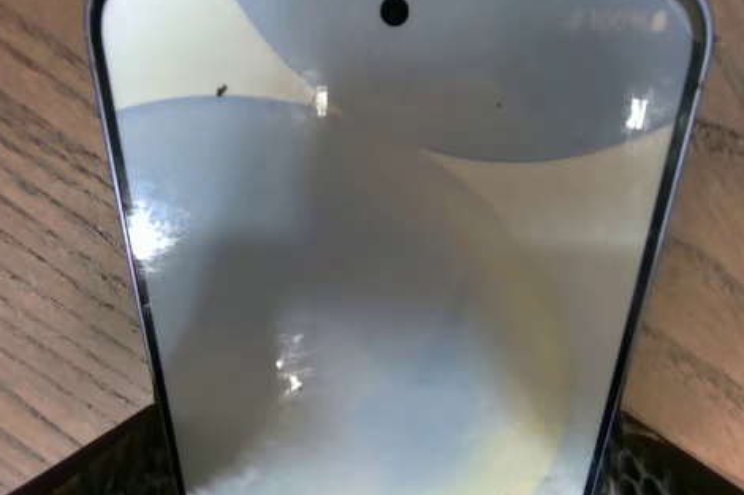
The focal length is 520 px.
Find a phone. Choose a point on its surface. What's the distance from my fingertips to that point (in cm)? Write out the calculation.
Where the fingertips would meet: at (389, 434), depth ≈ 9.5 cm
Phone: at (398, 132), depth ≈ 6.5 cm
Ahead = object depth − fingertip depth = 6.5 − 9.5 = -3.0 cm
Right of the fingertips ≈ 0.1 cm
Down from the fingertips ≈ -4.9 cm
Straight-line distance = √(ahead² + right² + down²) = √((-3.0)² + 0.1² + (-4.9)²) = 5.7 cm
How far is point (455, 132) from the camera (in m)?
0.065
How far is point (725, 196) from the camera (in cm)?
7.7
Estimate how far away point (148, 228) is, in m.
0.070
